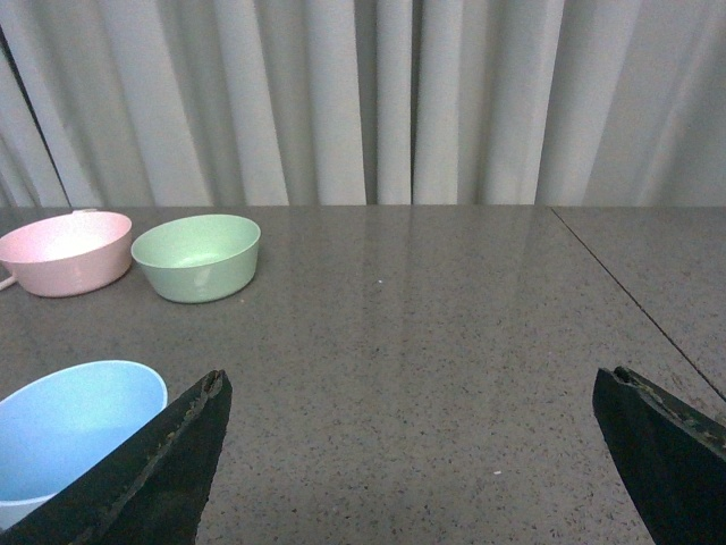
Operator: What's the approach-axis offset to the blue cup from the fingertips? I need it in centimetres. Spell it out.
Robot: eight centimetres
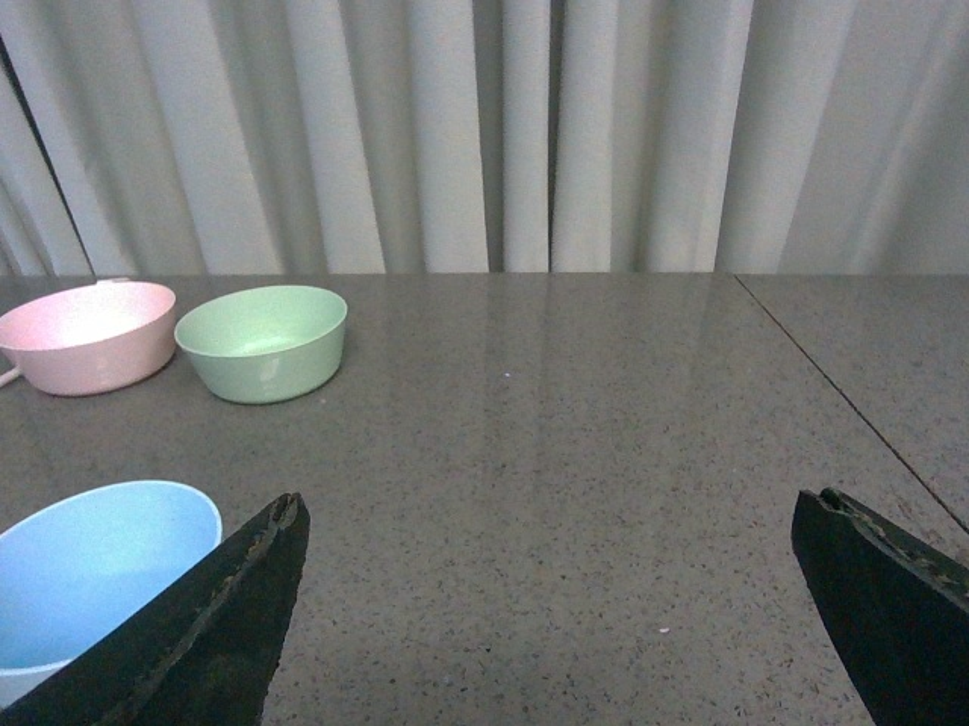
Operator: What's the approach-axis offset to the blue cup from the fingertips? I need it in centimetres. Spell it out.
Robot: eight centimetres
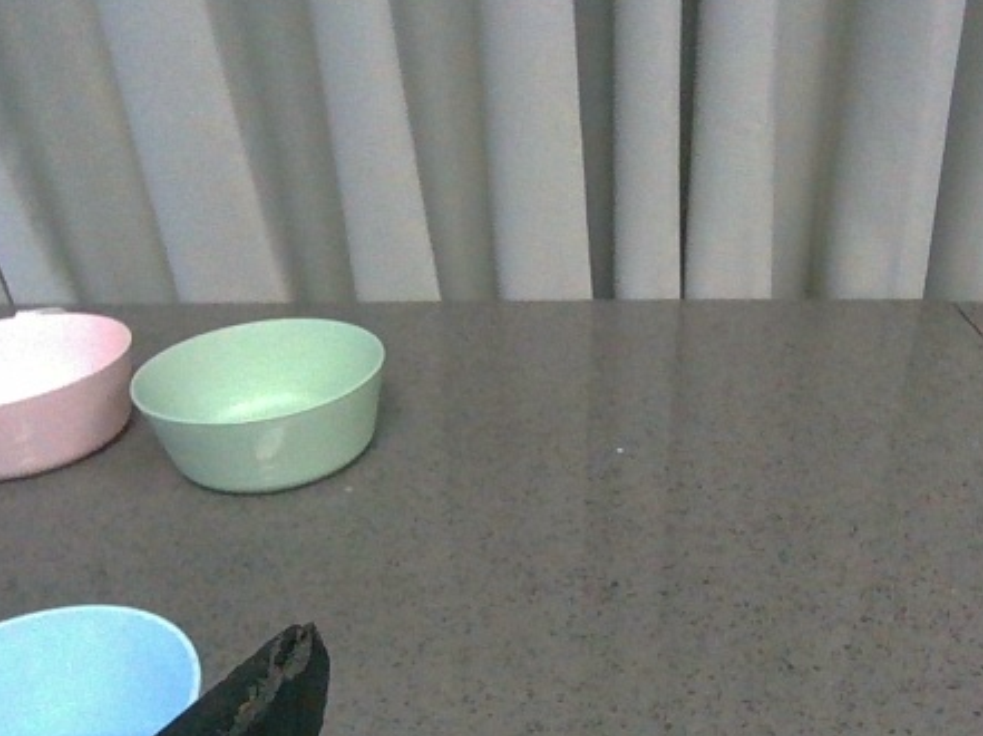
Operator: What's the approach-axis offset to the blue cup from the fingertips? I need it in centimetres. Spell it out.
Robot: eight centimetres
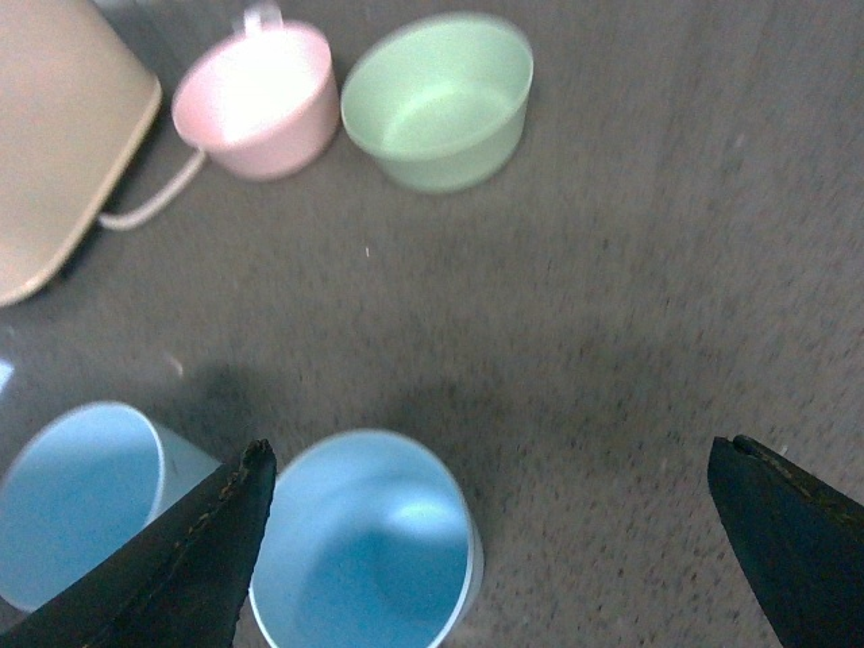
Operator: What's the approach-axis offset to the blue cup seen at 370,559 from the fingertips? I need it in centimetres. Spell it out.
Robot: eight centimetres
